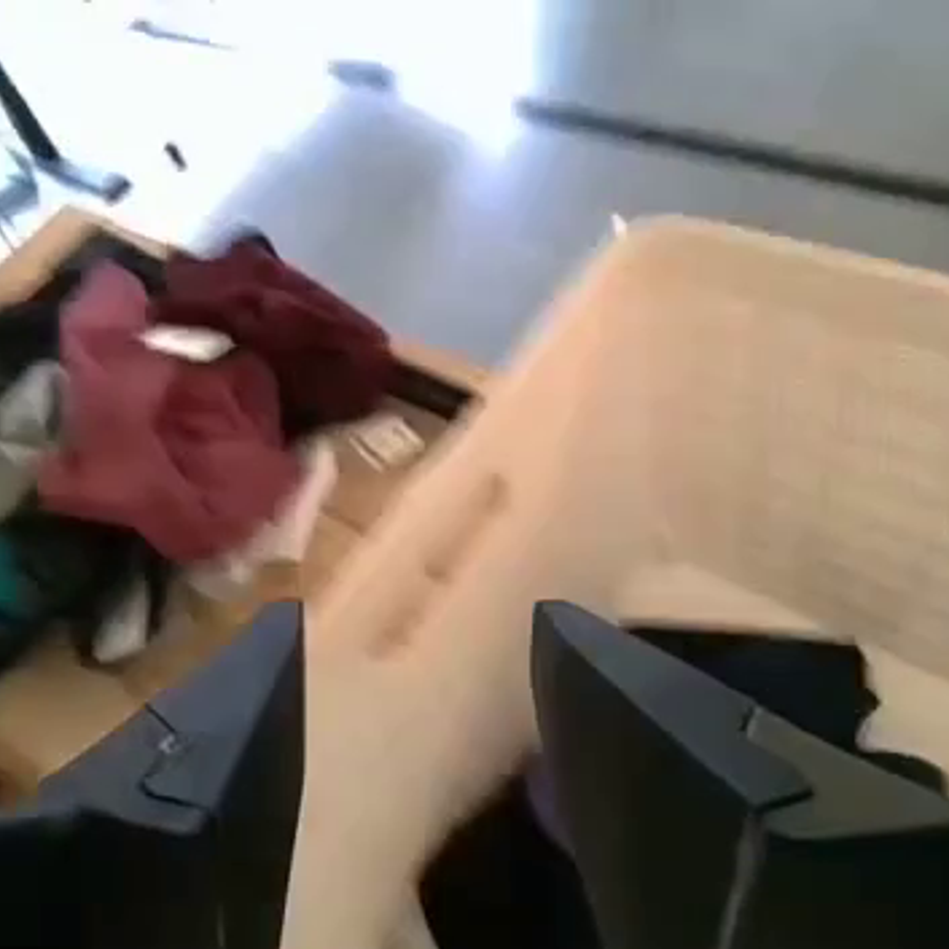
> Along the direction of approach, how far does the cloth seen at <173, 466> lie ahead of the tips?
0.373 meters
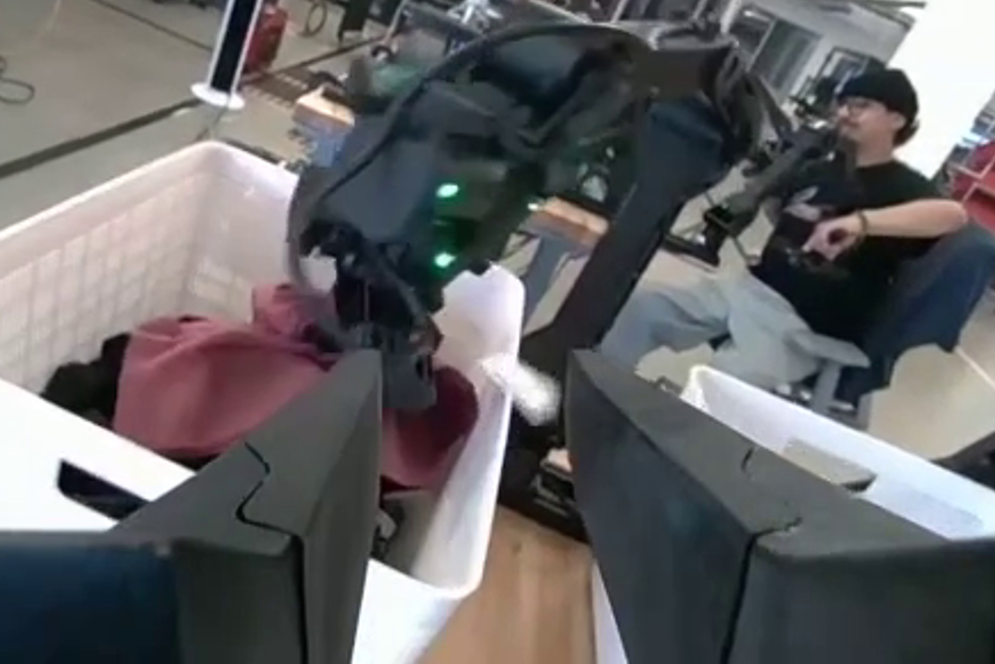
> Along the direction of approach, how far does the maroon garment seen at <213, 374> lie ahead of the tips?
0.307 meters
